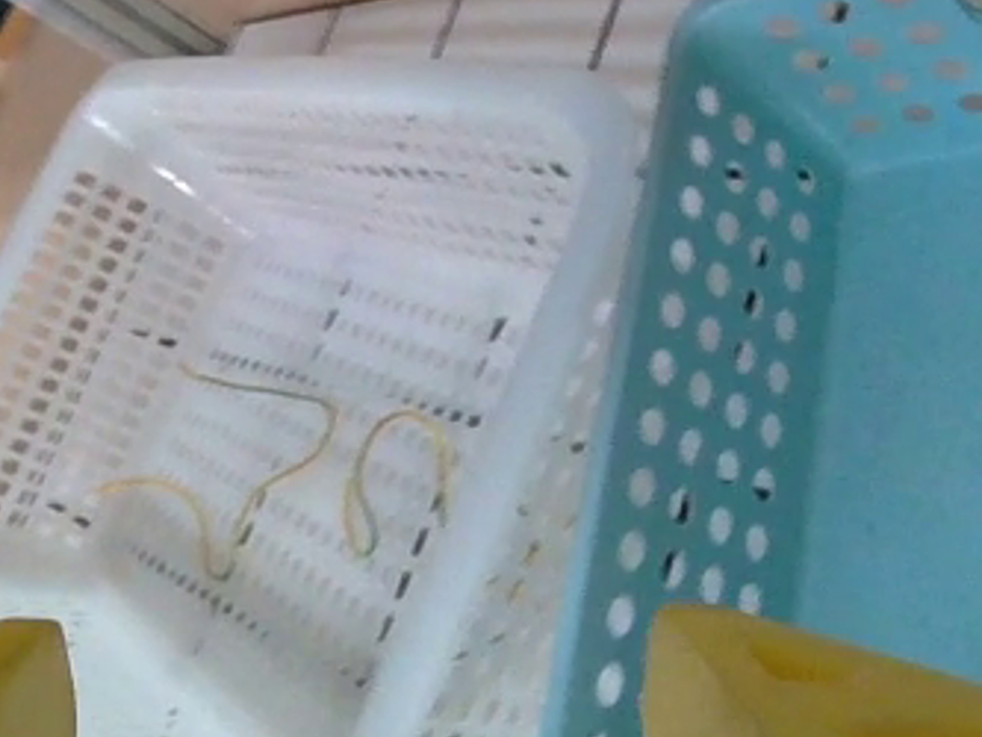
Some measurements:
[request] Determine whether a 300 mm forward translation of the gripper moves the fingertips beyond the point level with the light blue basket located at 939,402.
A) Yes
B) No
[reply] A)
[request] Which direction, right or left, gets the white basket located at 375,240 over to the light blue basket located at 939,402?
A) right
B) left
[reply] A)
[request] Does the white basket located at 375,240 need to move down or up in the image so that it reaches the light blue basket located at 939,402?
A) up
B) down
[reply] B)
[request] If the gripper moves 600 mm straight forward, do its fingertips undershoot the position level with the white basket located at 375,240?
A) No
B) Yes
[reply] A)
